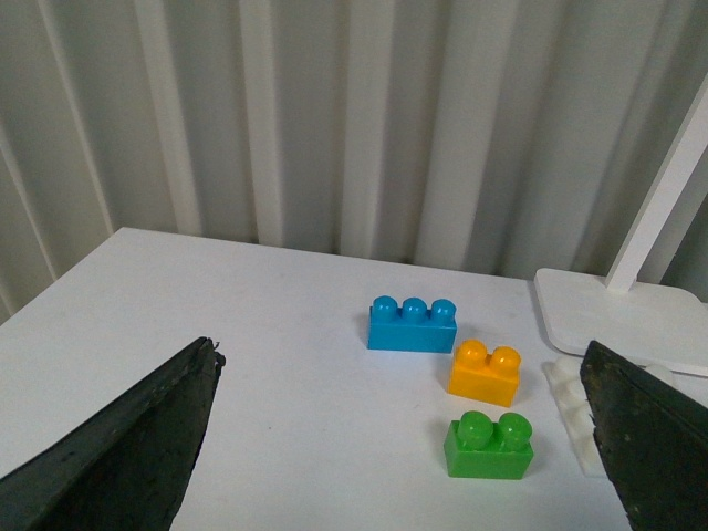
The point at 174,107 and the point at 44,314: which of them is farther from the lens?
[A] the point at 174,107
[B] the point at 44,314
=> A
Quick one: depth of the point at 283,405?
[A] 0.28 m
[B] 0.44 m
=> B
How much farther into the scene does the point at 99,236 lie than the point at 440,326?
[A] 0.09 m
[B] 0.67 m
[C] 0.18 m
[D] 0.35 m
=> D
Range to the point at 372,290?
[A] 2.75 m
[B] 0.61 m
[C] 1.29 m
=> B
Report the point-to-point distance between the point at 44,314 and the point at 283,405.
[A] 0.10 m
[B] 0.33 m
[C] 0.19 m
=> B
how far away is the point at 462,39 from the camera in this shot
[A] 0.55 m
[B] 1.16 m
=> A
